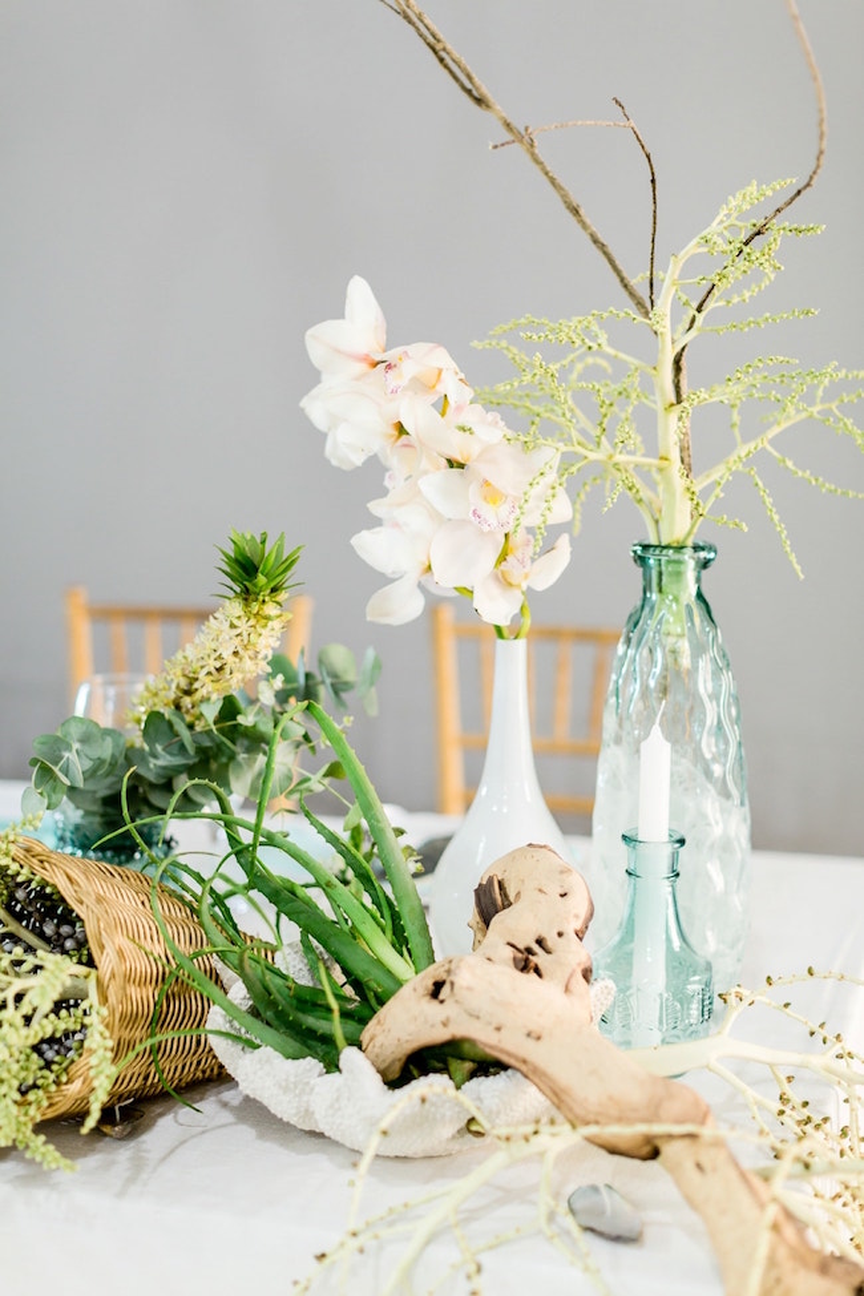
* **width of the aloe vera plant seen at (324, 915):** 0.191 m
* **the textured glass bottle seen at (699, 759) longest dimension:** 0.286 m
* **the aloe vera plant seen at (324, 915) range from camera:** 1.065 m
